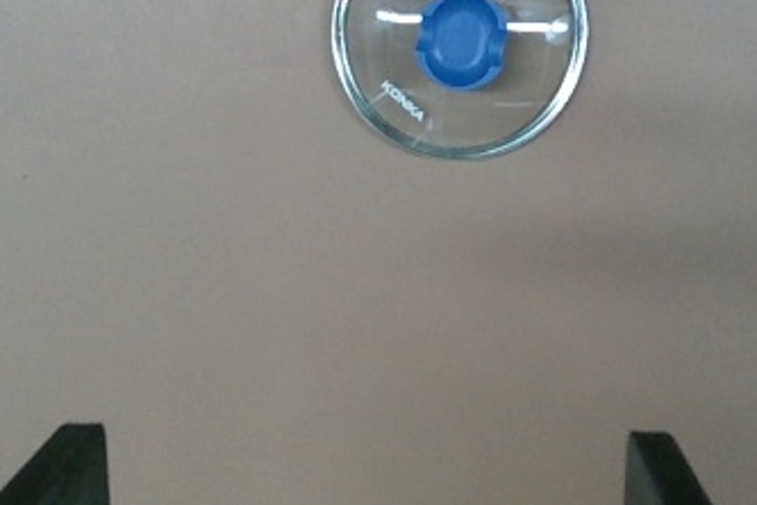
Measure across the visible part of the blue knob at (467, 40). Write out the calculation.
Physical size: about 5.4 cm
Endpoints: (419, 40), (505, 40)
Size in pixels = 505 - 419 = 86 px
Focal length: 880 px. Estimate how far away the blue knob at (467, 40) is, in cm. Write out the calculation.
Distance = focal length * physical size / size in pixels = 880 * 5.4 / 86 = 55.3 cm
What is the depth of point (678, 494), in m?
0.13
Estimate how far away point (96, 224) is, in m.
0.62
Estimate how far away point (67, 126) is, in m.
0.61
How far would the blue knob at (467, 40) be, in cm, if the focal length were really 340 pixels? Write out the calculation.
Distance = focal length * physical size / size in pixels = 340 * 5.4 / 86 = 21.3 cm
